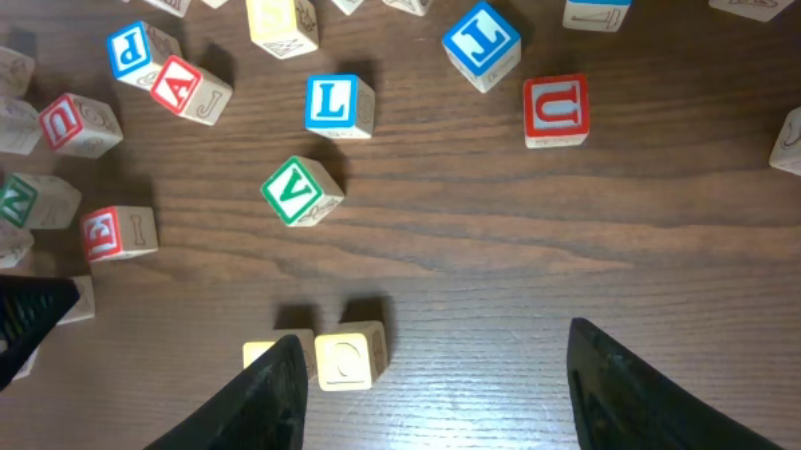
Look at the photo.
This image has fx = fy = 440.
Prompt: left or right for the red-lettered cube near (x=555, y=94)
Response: right

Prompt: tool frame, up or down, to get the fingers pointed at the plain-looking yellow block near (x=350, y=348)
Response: down

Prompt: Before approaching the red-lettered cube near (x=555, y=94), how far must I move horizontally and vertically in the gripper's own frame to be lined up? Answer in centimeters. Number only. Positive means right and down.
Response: 6.3, -3.3

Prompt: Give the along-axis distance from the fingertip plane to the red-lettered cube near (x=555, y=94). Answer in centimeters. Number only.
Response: 14.5

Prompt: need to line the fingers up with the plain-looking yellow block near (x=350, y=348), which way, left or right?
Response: left

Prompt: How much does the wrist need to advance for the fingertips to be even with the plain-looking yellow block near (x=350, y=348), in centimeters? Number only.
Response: 10.7

